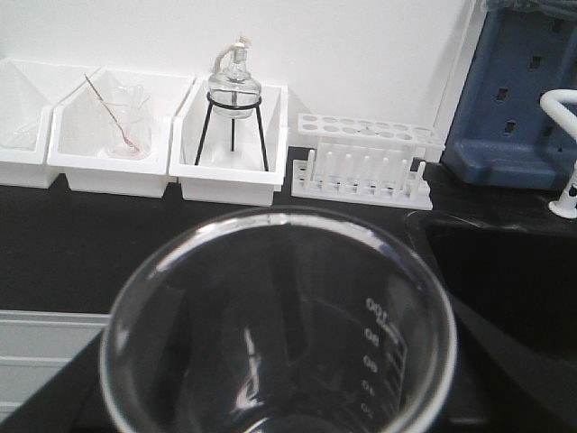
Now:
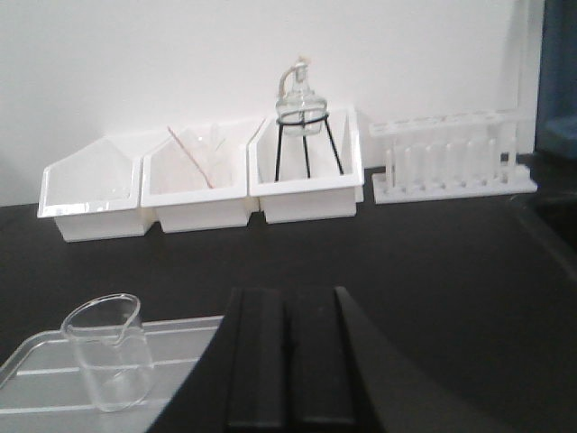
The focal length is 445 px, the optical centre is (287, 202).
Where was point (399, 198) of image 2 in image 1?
[314, 194]
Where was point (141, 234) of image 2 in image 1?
[44, 187]
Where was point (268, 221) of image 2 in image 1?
[184, 197]
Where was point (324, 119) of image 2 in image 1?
[255, 106]
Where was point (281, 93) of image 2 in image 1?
[216, 69]
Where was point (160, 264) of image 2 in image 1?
[63, 233]
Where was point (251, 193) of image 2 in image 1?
[171, 173]
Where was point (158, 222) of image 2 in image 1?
[64, 175]
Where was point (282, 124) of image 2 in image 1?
[213, 102]
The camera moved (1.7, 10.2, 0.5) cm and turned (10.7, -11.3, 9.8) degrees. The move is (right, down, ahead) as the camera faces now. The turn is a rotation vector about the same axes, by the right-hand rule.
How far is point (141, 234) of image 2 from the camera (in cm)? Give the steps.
Match in image 1: (44, 187)
Lens distortion: small
Corrected for the turn = (44, 187) rotated by (-10.7, 11.3, -9.8) degrees = (152, 300)
Shift in y = 300 - 234 = 66 px
Pixels from centre = 300 - 202 = 98 px
Depth = (focal length · move down - pixels from centre · move ahead) / shift = (445 · 10.2 - 98 · 0.5) / 66 = (4539 - 49) / 66 = 4490 / 66 = 68.0 cm
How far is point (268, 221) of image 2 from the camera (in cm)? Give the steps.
Match in image 1: (184, 197)
Lens distortion: small
Corrected for the turn = (184, 197) rotated by (-10.7, 11.3, -9.8) degrees = (280, 290)
Shift in y = 290 - 221 = 69 px
Pixels from centre = 290 - 202 = 88 px
Depth = (focal length · move down - pixels from centre · move ahead) / shift = (445 · 10.2 - 88 · 0.5) / 69 = (4539 - 44) / 69 = 4495 / 69 = 65.1 cm
